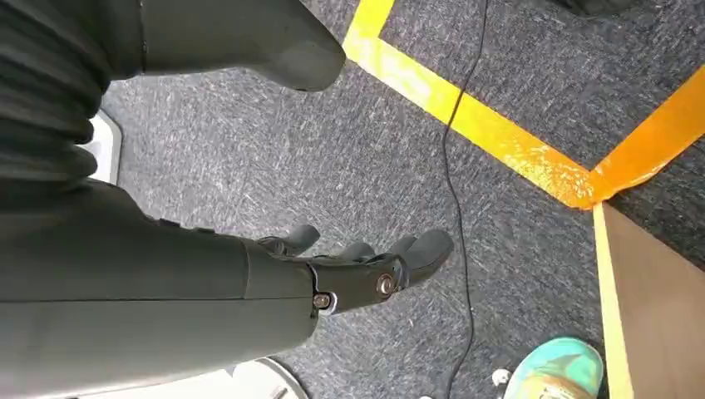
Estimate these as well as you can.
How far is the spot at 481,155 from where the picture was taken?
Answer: About 59.3 centimetres from the camera.
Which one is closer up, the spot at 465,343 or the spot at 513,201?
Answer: The spot at 513,201 is nearer.
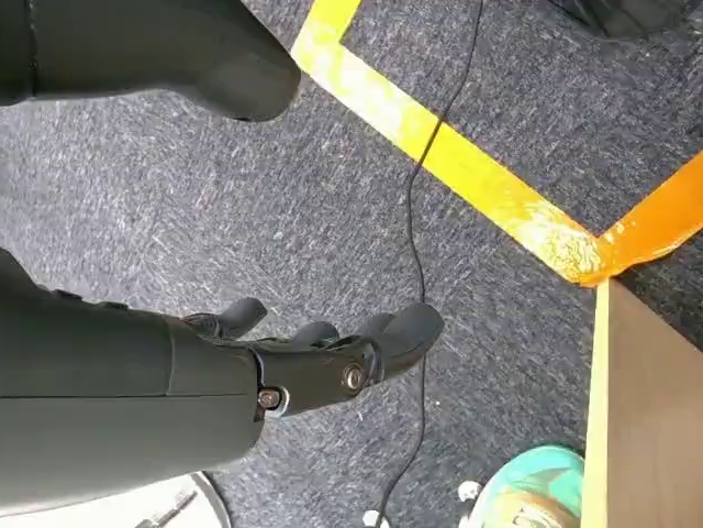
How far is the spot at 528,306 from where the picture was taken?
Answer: About 62.3 centimetres from the camera.
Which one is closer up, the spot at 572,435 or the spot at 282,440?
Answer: The spot at 572,435 is nearer.
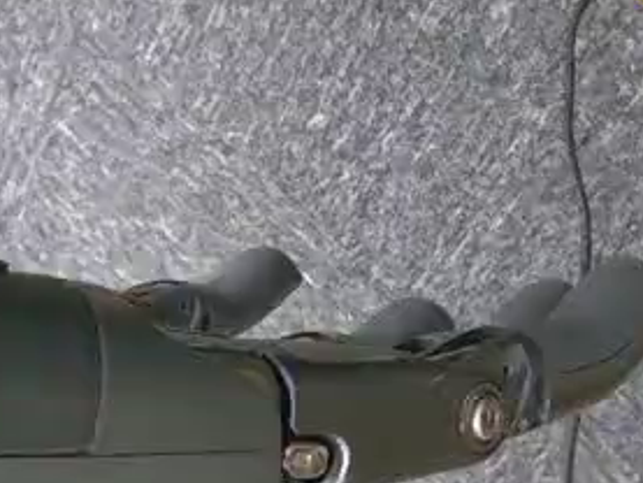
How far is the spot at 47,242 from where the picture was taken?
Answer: About 101.3 centimetres from the camera.
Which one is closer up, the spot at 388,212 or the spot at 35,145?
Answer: The spot at 388,212 is nearer.
